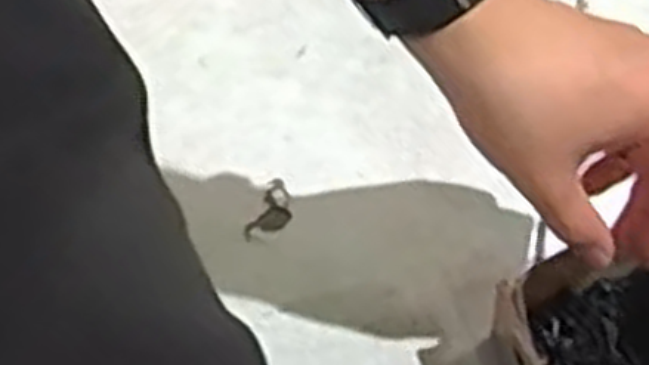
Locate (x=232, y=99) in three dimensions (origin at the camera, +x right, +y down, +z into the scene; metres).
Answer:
(-0.049, -0.045, 0.639)

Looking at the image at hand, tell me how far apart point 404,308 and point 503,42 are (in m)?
0.193

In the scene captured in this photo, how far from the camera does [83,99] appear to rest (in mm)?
371

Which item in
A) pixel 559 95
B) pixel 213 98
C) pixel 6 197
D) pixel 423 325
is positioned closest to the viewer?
pixel 6 197

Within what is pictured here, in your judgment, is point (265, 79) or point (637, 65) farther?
point (265, 79)

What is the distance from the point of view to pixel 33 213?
0.332 metres

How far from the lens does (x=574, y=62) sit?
16.95 inches

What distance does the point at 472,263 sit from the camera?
22.95 inches

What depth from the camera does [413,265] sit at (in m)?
0.586

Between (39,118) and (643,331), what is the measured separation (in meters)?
0.305

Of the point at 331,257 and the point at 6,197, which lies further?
the point at 331,257

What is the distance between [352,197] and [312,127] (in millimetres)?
48

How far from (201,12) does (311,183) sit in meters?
0.129

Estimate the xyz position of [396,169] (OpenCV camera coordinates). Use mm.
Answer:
(38, -7, 614)

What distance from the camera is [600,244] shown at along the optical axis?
494mm

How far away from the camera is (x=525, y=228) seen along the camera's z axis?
1.930ft

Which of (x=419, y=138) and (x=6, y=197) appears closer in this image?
(x=6, y=197)

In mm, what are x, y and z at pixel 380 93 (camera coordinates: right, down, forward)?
(31, -49, 642)

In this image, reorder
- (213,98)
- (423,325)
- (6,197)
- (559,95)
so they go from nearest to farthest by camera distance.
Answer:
(6,197) < (559,95) < (423,325) < (213,98)

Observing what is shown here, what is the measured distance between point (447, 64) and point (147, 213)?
0.451 feet

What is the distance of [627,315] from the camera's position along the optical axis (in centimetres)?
53.9

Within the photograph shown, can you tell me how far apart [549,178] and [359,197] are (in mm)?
165

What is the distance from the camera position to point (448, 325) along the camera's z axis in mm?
568
